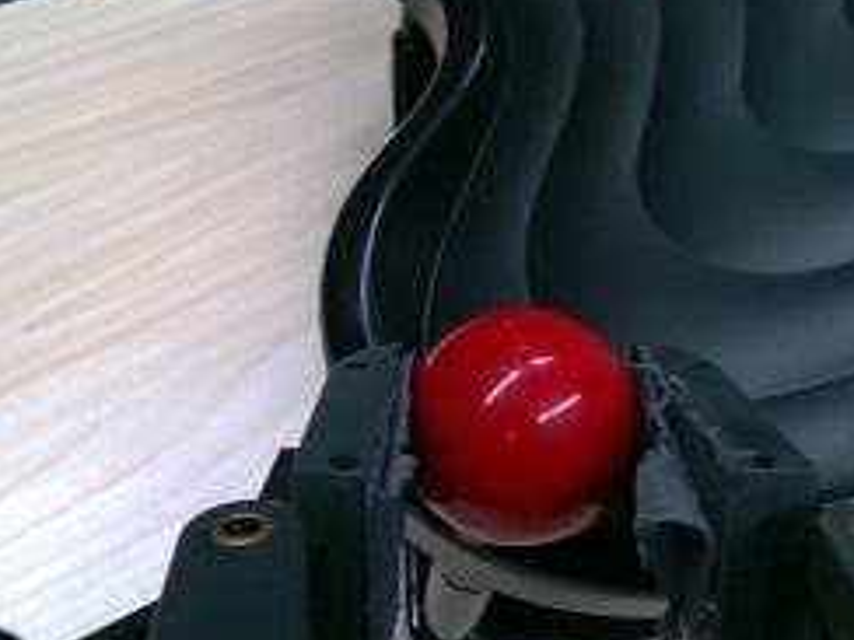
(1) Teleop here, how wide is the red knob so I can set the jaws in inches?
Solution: The estimated width of the red knob is 1 inch.
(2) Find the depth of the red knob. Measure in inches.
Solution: The distance from the camera to the red knob comes out to 4 inches.
